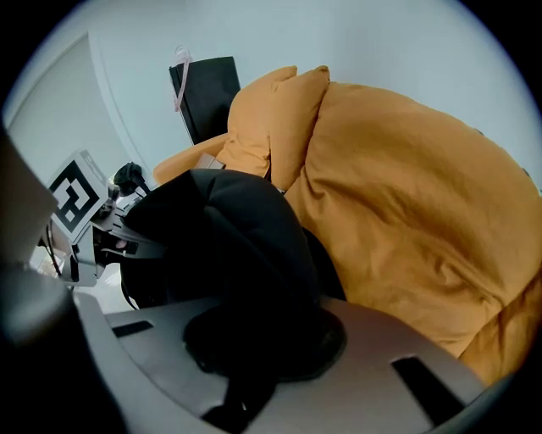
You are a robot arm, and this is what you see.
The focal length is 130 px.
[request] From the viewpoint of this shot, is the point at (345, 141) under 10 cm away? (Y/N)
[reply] N
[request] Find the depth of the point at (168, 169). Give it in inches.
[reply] 20.5 in
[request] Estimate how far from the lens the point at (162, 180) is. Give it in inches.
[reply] 20.9 in
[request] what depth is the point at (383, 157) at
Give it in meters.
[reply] 0.121 m
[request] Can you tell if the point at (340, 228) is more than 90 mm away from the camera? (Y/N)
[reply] Y
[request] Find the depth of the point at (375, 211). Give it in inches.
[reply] 5.4 in
